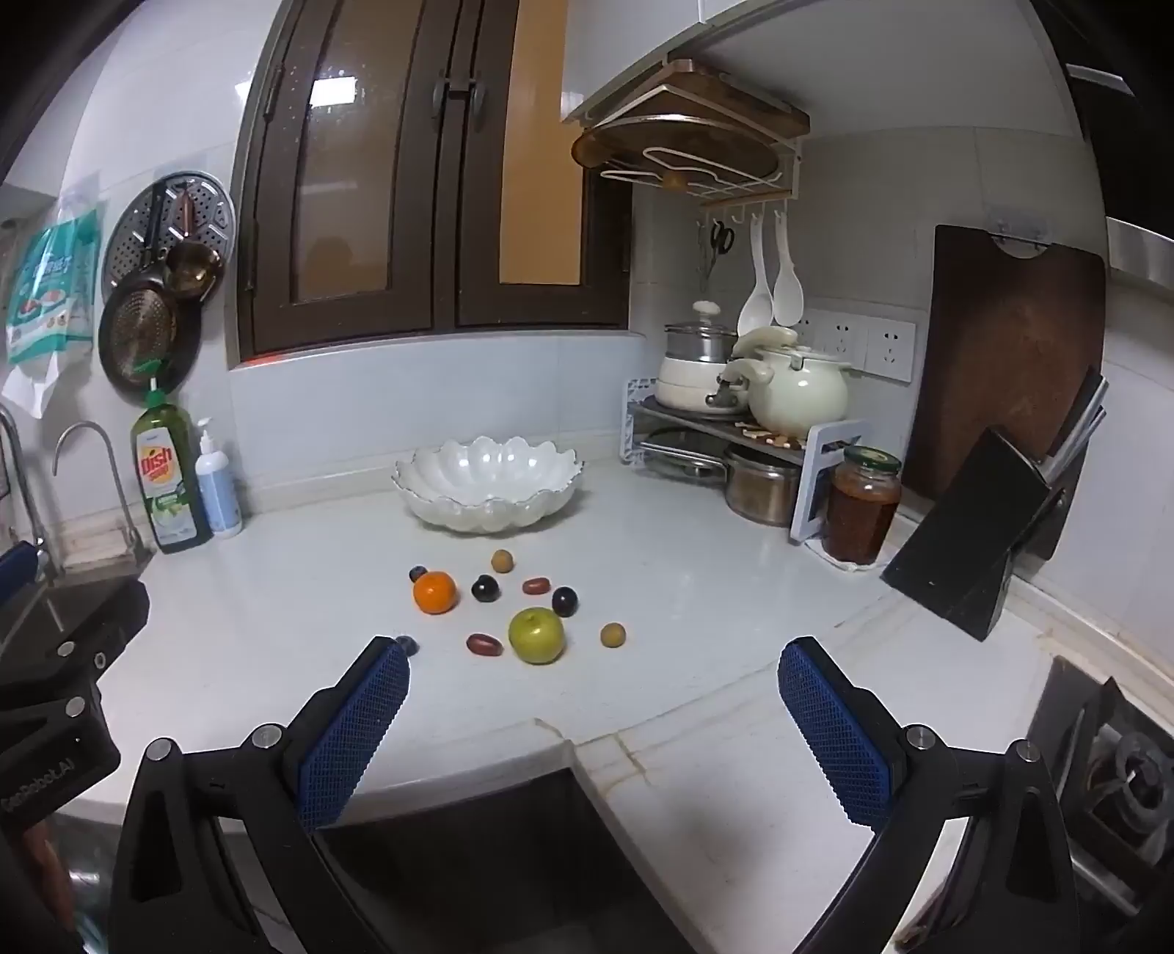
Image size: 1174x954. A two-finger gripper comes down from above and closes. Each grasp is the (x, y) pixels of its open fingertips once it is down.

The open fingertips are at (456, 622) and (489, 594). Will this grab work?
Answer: No

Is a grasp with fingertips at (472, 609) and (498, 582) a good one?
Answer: Yes

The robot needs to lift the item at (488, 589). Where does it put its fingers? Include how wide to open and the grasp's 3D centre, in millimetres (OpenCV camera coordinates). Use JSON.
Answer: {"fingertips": [[467, 586], [503, 606]], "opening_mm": 58, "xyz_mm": [-114, 96, 460]}

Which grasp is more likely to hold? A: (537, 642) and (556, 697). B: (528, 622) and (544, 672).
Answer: B

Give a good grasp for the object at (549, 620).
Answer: [[492, 652], [580, 637]]

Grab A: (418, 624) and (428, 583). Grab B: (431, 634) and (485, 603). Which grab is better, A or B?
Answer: A

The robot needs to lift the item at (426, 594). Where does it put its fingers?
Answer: [[401, 601], [473, 600]]

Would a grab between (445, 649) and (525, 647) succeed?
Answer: No

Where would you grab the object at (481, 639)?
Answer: [[476, 669], [497, 633]]

